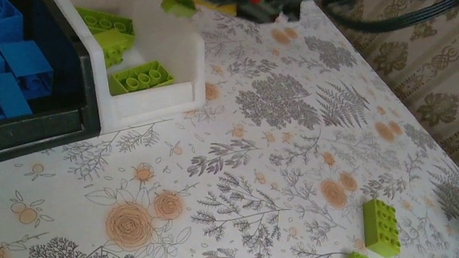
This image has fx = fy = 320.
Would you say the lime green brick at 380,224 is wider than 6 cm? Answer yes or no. no
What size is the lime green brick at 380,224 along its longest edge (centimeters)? ~6.6 cm
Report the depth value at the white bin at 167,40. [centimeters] ~34.0 cm
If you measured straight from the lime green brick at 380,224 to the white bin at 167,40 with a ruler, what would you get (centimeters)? ~31.9 cm
